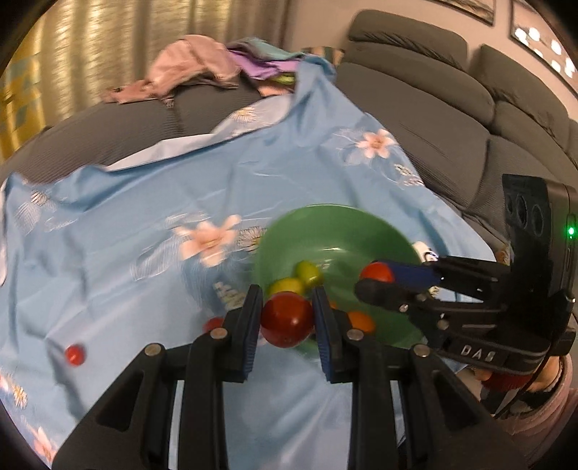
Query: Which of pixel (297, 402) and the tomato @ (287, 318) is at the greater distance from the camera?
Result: Pixel (297, 402) is further away.
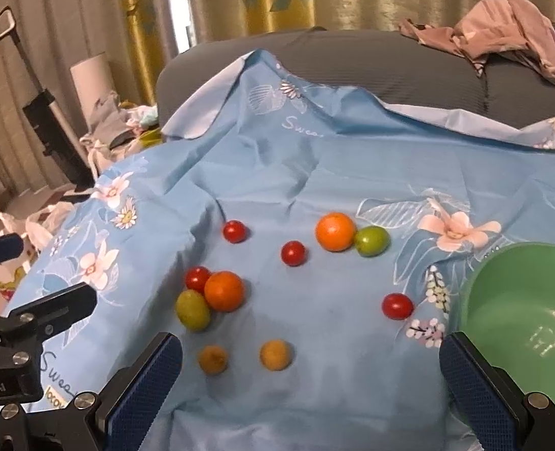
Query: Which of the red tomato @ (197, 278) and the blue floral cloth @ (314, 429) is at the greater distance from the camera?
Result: The red tomato is further away.
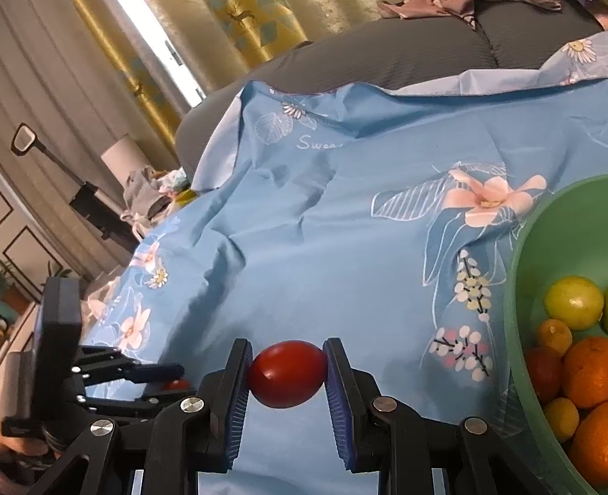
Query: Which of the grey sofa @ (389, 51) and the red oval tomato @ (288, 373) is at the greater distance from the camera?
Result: The grey sofa is further away.
